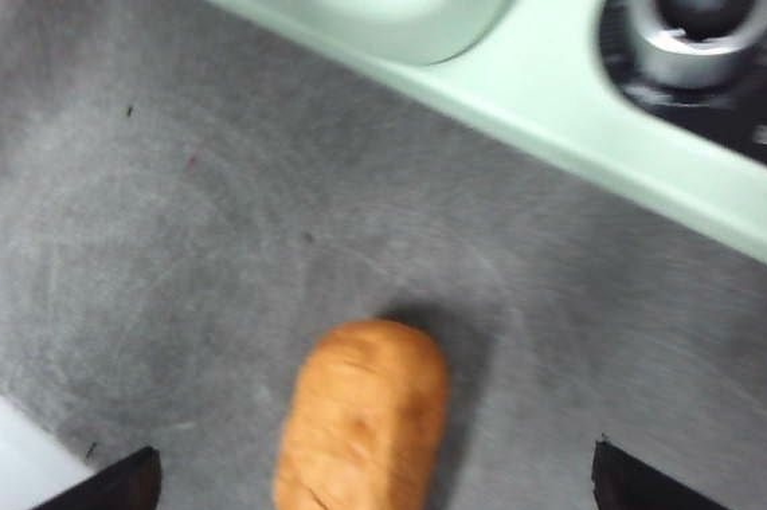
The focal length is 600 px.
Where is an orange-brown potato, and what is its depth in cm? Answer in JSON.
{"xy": [363, 447], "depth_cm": 19.1}
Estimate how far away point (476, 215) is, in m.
0.23
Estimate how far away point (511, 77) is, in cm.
17.7
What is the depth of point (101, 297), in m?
0.28
